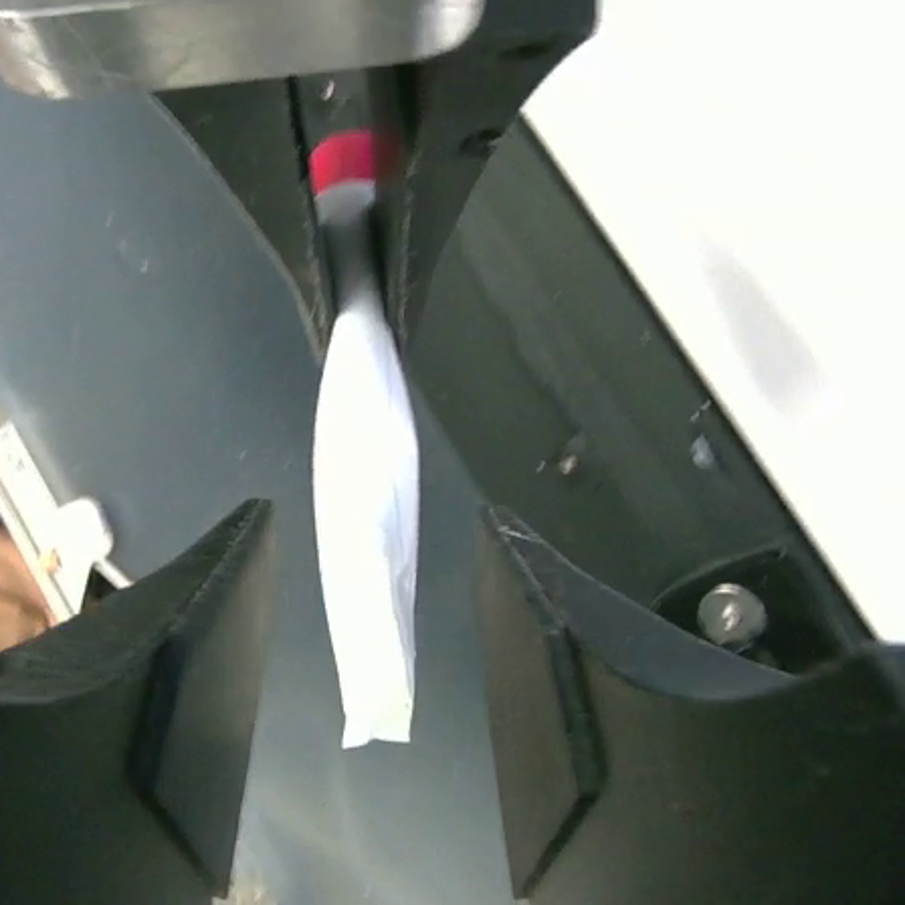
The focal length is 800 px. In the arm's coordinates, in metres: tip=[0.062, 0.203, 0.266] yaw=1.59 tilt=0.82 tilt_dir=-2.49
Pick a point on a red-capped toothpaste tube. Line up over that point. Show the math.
Red-capped toothpaste tube: at (366, 441)
Where the gripper would land: (689, 343)
Offset right in the image ≈ -0.021 m
Offset up in the image ≈ 0.004 m
Image right, in the arm's axes = (cos(yaw), sin(yaw)) = (cos(1.59), sin(1.59)) = (-0.019, 1.000)
Image up, in the arm's axes = (-sin(yaw), cos(yaw)) = (-1.000, -0.019)
Move = offset right × image right + offset up × image up = -0.021 × (-0.019, 1.000) + 0.004 × (-1.000, -0.019) = (-0.004, -0.021) m
Goal = tip + move = (0.062, 0.203) + (-0.004, -0.021) = (0.058, 0.182) m
Distance to move = √((-0.004)² + (-0.021)²) = 0.021 m
Lined up before the move (within 0.02 m)? 0.021 ≥ 0.02, so no
